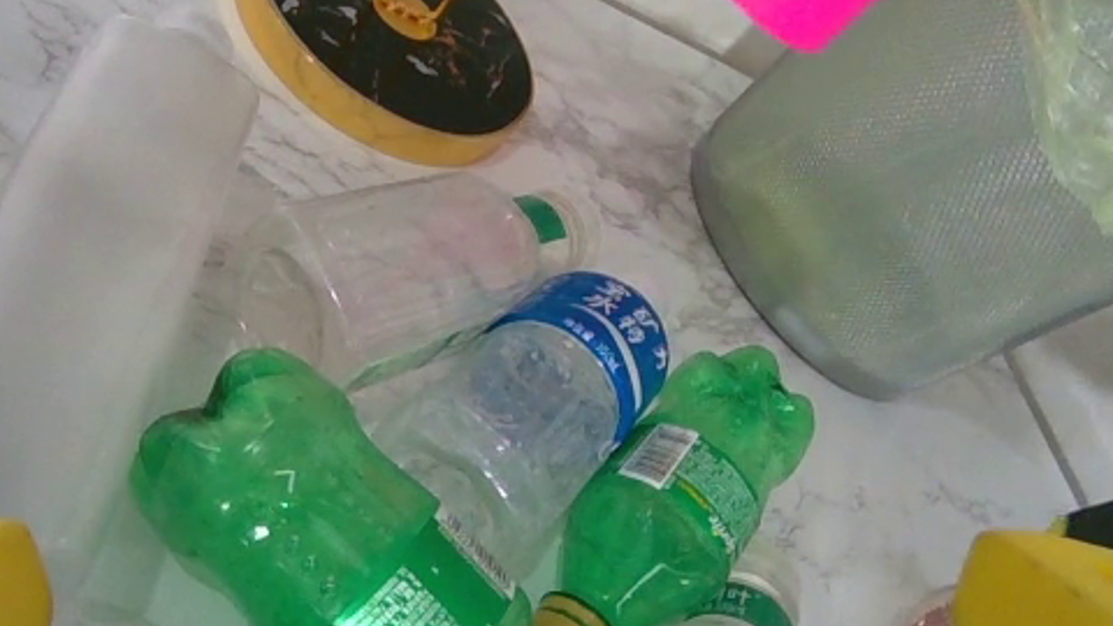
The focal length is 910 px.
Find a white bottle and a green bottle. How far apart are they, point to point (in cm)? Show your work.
White bottle: at (532, 409), depth ≈ 28.9 cm
Green bottle: at (666, 515), depth ≈ 30.7 cm
Offset across the image ≈ 6.0 cm
Depth offset = 30.7 - 28.9 = 1.8 cm
Straight-line distance = √(offset across the image² + depth offset²) = √(6.0² + 1.8²) = 6.3 cm
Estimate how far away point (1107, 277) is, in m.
0.43
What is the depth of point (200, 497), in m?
0.23
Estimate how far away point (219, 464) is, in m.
0.23
